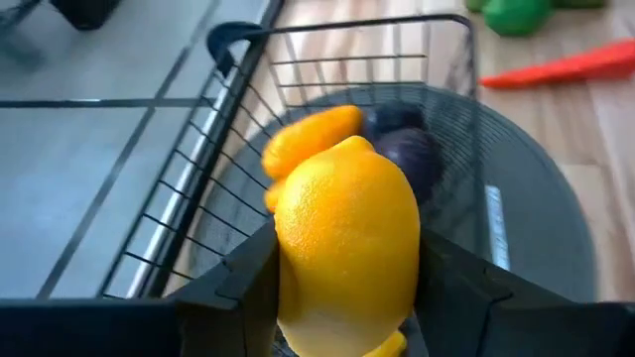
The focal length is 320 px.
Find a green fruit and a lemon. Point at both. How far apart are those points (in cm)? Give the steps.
Green fruit: at (514, 16), depth ≈ 36.9 cm
Lemon: at (347, 213), depth ≈ 8.2 cm
Offset in the image plane ≈ 29.7 cm
Depth offset = 36.9 - 8.2 = 28.7 cm
Total distance = √(offset in the image plane² + depth offset²) = √(29.7² + 28.7²) = 41.3 cm
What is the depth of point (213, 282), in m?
0.065
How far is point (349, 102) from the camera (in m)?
0.389
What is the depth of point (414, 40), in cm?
42.2
